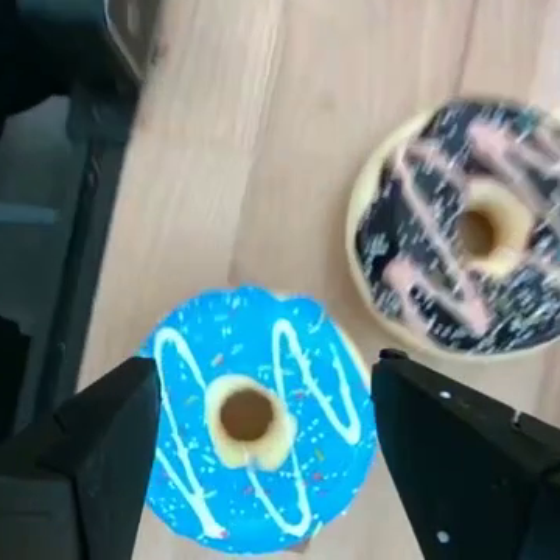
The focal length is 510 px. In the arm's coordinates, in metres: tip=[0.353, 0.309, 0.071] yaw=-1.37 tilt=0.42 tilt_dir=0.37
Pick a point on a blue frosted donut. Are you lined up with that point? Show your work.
Blue frosted donut: pixel (257, 335)
Where the gripper would land: (263, 352)
Error right in the image: about -0.002 m
Error up in the image: about 0.005 m
Image right, in the arm's axes = (cos(yaw), sin(yaw)) = (cos(-1.37), sin(-1.37)) = (0.199, -0.980)
Image up, in the arm's axes = (-sin(yaw), cos(yaw)) = (0.980, 0.199)
Move = error right * image right + error up * image up = -0.002 * (0.199, -0.980) + 0.005 * (0.980, 0.199) = (0.005, 0.003) m
Goal = tip + move = (0.353, 0.309) + (0.005, 0.003) = (0.358, 0.312) m
Length of the move = sqrt(0.005^2 + 0.003^2) = 0.006 m
Lined up (within 0.02 m)? 0.006 < 0.02, so yes
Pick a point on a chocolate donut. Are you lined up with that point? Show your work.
Chocolate donut: pixel (483, 226)
Where the gripper would land: (263, 352)
Error right in the image: about 0.070 m
Error up in the image: about 0.040 m
Image right, in the arm's axes = (cos(yaw), sin(yaw)) = (cos(-1.37), sin(-1.37)) = (0.199, -0.980)
Image up, in the arm's axes = (-sin(yaw), cos(yaw)) = (0.980, 0.199)
Move = error right * image right + error up * image up = 0.070 * (0.199, -0.980) + 0.040 * (0.980, 0.199) = (0.053, -0.061) m
Goal = tip + move = (0.353, 0.309) + (0.053, -0.061) = (0.406, 0.248) m
Length of the move = sqrt(0.053^2 + (-0.061)^2) = 0.081 m
Lined up (within 0.02 m)? 0.081 >= 0.02, so no
